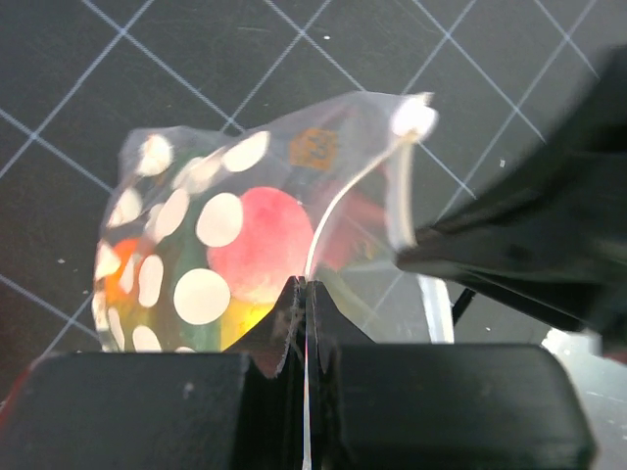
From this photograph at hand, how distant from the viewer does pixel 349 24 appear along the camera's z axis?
354mm

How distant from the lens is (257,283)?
0.591 ft

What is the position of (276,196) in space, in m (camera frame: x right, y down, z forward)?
(-0.018, -0.020, 0.186)

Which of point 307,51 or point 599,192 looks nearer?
point 599,192

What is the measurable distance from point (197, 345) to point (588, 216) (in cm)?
17.1

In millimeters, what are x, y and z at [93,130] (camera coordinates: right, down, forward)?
(-178, -86, 307)

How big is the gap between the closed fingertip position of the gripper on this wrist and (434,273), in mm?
59

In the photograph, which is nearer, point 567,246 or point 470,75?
point 567,246

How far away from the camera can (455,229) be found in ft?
0.49

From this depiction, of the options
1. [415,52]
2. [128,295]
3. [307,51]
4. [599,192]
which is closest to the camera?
[599,192]

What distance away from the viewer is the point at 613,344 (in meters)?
0.12

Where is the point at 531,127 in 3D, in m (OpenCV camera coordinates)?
(0.235, -0.119, 0.413)

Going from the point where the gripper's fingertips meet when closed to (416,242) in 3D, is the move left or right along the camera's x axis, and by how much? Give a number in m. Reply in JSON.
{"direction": "right", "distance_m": 0.049}

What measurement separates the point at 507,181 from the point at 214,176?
15.0 cm

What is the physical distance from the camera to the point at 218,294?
19.2 centimetres

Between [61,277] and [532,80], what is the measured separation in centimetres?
49.4

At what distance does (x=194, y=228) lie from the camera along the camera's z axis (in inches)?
8.10

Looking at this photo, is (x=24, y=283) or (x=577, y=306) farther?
(x=24, y=283)

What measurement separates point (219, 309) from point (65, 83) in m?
0.24

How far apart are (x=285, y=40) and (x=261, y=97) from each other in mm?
56

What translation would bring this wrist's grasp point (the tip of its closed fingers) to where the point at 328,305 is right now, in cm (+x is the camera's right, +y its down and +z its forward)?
(0.7, 0.1, -4.1)

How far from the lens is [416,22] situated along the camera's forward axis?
37.1 cm

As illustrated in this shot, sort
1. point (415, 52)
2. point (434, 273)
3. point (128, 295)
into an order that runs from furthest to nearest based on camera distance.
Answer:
1. point (415, 52)
2. point (128, 295)
3. point (434, 273)

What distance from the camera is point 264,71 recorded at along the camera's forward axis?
0.34 metres

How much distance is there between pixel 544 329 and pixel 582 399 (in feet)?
0.36

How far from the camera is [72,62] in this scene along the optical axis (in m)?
0.30

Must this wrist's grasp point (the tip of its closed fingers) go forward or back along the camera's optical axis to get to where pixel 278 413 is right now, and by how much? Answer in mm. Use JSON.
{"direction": "back", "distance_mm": 96}
